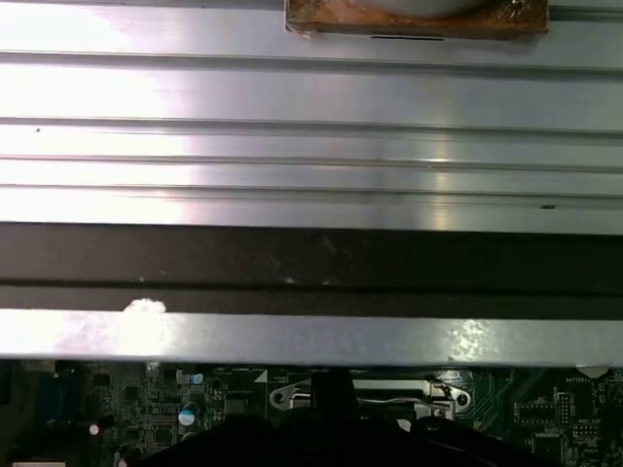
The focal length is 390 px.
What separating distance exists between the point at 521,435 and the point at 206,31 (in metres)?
0.286

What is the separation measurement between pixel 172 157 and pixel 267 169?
57 millimetres

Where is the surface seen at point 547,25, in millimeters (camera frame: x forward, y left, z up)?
(230, -143, 128)

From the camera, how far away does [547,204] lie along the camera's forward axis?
0.237 m

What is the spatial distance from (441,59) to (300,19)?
0.088 m

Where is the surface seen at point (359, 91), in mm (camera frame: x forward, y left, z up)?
(232, -30, 88)

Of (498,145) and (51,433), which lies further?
(498,145)

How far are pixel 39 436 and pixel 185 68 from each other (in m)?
0.208

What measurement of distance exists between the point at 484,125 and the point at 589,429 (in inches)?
6.92

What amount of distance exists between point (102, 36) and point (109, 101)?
4.0 centimetres

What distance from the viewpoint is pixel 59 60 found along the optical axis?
0.227m

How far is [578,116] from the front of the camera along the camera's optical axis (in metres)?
0.236

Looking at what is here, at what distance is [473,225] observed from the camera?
0.234m

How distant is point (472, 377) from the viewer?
199 mm

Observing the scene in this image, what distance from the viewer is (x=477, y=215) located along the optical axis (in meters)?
0.235

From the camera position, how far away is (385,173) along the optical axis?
235 millimetres

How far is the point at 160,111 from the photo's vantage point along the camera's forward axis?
0.228m

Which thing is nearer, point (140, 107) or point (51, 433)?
point (51, 433)

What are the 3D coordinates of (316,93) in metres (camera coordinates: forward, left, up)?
(0.231, -0.004, 0.086)

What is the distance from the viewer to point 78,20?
228 millimetres
